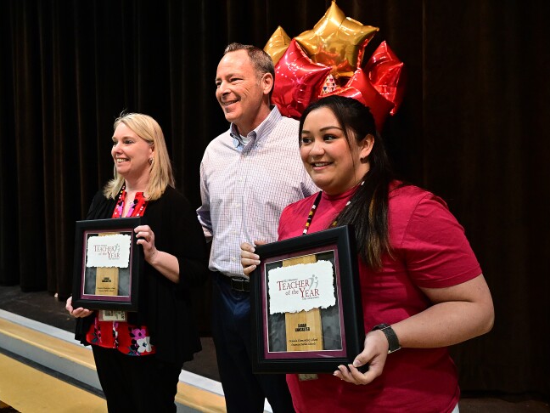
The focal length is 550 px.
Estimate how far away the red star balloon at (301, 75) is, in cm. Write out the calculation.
Edges: (316, 63), (282, 114)
Actual span ≈ 24.8 cm
Apparent span = √((316 − 282)² + (114 − 63)²) = 61 px
Distance from the camera = focal length × actual span ÷ apparent span = 550 × 24.8 ÷ 61 = 223.6 cm
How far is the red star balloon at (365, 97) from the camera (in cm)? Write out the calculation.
Edges: (341, 87), (381, 129)
Actual span ≈ 21.5 cm
Apparent span = √((381 − 341)² + (129 − 87)²) = 58 px
Distance from the camera = focal length × actual span ÷ apparent span = 550 × 21.5 ÷ 58 = 203.9 cm
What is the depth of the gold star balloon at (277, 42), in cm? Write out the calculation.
Edges: (279, 25), (274, 64)
Actual span ≈ 17.4 cm
Apparent span = √((279 − 274)² + (64 − 25)²) = 39 px
Distance from the camera = focal length × actual span ÷ apparent span = 550 × 17.4 ÷ 39 = 245.4 cm
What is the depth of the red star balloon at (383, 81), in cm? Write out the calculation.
Edges: (383, 41), (393, 115)
Actual span ≈ 29.9 cm
Apparent span = √((393 − 383)² + (115 − 41)²) = 75 px
Distance from the camera = focal length × actual span ÷ apparent span = 550 × 29.9 ÷ 75 = 219.3 cm
